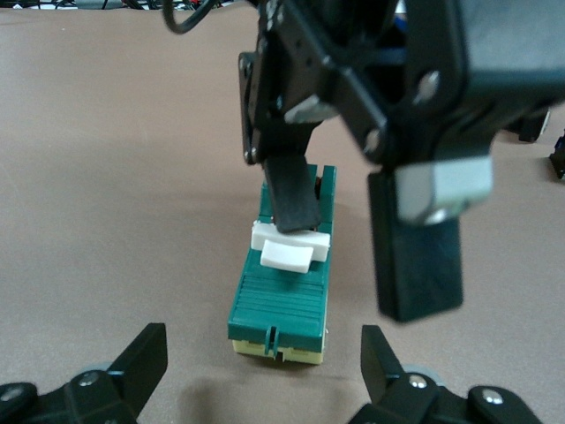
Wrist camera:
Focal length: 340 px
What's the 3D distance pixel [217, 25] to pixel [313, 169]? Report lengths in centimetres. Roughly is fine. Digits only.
49
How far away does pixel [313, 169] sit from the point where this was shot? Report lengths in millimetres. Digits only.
204
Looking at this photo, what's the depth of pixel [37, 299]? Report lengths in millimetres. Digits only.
193
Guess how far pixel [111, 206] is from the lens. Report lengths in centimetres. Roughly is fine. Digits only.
25
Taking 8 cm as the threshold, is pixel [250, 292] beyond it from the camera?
yes
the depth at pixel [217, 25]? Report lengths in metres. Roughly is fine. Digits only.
0.57
